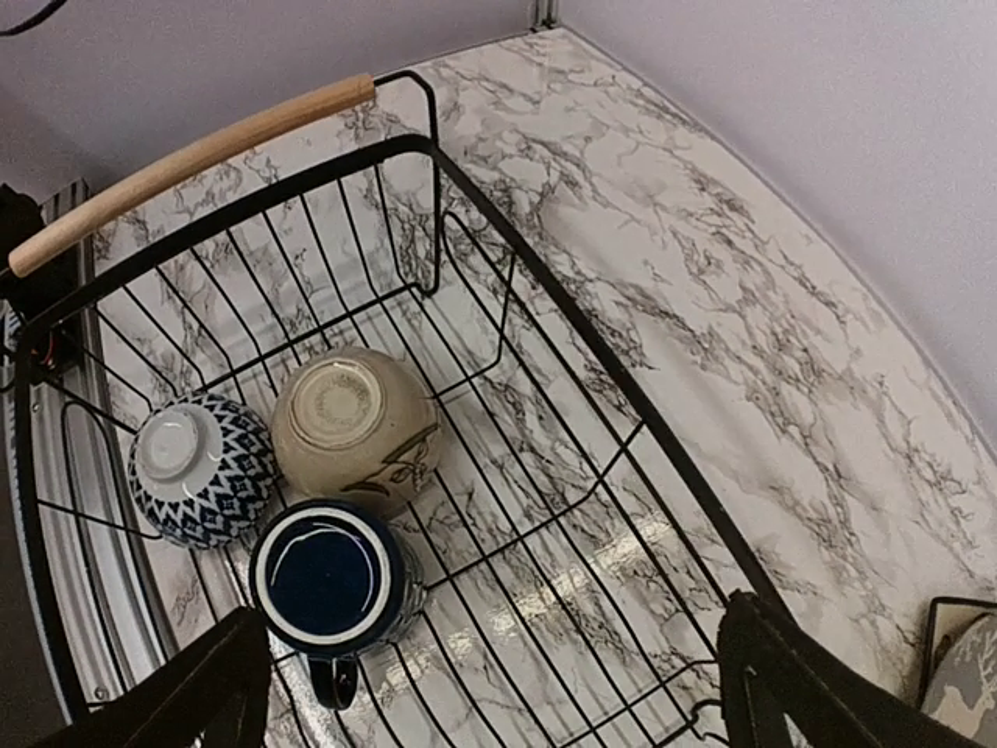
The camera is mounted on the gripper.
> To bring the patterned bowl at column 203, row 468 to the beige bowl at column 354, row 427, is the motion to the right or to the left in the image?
right
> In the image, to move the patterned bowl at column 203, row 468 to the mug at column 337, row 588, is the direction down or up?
down
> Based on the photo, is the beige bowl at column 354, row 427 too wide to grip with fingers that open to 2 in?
Yes.
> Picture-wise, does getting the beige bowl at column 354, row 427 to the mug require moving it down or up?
down
